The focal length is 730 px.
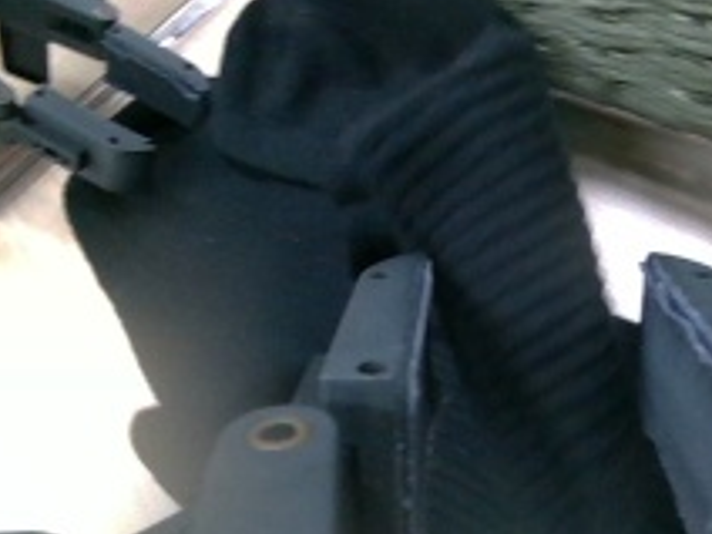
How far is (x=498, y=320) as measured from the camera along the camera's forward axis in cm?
10.6

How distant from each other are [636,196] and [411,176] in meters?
0.071

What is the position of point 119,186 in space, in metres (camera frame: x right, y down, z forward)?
(-0.073, -0.025, 0.244)

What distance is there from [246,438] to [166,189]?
0.622 feet

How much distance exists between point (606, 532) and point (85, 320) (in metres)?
0.195

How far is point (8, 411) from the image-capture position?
0.792 ft

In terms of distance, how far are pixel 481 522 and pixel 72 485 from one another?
13.5 centimetres

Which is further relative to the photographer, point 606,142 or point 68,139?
point 68,139

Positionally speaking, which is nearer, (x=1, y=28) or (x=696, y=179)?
(x=696, y=179)

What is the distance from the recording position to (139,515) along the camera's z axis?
0.192 metres

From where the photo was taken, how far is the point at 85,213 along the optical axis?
0.258 m

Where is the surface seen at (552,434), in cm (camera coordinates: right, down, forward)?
(2.7, 2.3, 9.8)

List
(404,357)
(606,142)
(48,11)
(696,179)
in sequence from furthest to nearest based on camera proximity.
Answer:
(48,11)
(606,142)
(696,179)
(404,357)

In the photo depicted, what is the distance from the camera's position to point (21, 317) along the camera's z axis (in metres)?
0.267

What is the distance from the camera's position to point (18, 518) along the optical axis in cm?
21.3

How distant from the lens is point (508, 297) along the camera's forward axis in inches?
4.24

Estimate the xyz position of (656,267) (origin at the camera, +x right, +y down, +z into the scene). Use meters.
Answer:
(0.040, 0.000, 0.093)

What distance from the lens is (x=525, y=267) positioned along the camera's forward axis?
0.364 ft

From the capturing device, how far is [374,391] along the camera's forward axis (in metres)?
0.072

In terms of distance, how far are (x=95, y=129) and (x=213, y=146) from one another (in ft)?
0.112

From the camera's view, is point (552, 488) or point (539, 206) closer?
point (552, 488)

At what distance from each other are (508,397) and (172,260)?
14.8 cm

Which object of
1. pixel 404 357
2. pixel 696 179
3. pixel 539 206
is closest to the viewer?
pixel 404 357
